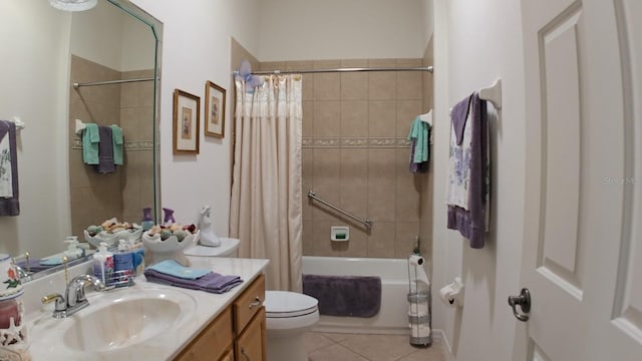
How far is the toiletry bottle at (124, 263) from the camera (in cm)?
134.5
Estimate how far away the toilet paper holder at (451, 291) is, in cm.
206.6
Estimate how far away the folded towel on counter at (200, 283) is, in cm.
132.4
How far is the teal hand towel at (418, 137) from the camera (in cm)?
290.8
